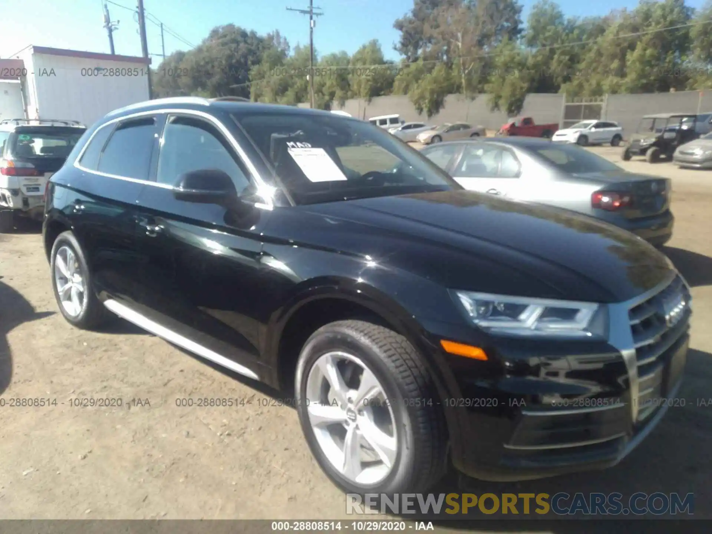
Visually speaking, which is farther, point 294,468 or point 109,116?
point 109,116

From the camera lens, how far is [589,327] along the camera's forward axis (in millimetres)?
2189

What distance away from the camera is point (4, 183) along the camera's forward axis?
867 cm

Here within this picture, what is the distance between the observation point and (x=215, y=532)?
8.15 feet

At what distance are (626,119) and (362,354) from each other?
41.8 metres

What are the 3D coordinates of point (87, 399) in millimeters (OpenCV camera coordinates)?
(-1639, 812, 3631)

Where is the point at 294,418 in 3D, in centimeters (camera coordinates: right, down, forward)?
(-35, 86, 338)

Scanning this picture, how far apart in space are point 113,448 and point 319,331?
1373mm

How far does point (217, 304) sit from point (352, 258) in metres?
0.96

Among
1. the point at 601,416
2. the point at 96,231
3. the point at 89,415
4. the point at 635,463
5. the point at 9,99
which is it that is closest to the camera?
the point at 601,416

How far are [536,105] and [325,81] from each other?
24.3 meters

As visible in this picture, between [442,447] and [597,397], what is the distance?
60 centimetres

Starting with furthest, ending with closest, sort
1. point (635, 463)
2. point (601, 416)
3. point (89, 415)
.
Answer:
point (89, 415) > point (635, 463) > point (601, 416)

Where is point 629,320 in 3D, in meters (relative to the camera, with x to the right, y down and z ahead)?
(1.05, 0.21, 2.27)

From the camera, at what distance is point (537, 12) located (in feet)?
197

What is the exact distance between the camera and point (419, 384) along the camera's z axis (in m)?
2.25

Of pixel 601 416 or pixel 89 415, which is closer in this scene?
pixel 601 416

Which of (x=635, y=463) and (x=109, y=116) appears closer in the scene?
(x=635, y=463)

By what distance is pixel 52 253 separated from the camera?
4820mm

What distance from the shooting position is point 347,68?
60594 millimetres

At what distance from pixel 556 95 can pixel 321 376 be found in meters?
45.1

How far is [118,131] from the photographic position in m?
4.30

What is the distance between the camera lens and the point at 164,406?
139 inches
